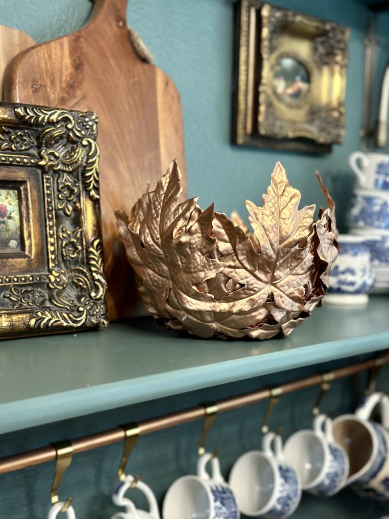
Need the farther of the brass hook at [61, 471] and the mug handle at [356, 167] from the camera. The mug handle.
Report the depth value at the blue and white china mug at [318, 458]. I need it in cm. 108.2 centimeters.
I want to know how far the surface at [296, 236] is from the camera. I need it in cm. 82.4 centimeters.
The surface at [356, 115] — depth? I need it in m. 1.237 meters.
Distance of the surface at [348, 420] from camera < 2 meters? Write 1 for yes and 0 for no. 1
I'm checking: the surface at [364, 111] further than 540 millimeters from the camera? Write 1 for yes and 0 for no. 1
